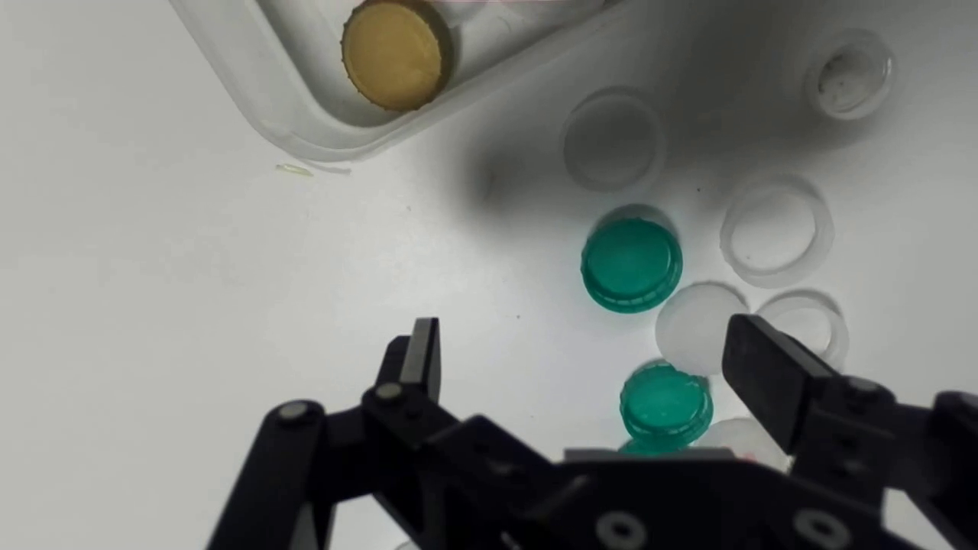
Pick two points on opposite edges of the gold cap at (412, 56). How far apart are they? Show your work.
Real size ≈ 4.0 cm
Edges: (341, 56), (454, 56)
Apparent size = 454 − 341 = 113 px
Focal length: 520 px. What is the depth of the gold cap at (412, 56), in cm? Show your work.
Distance = focal length × real size ÷ apparent size = 520 × 4.0 ÷ 113 = 18.4 cm
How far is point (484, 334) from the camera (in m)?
0.237
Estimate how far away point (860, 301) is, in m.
0.224
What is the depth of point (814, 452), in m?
0.089
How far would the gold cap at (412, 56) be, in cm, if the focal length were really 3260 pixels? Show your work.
Distance = focal length × real size ÷ apparent size = 3260 × 4.0 ÷ 113 = 115.4 cm
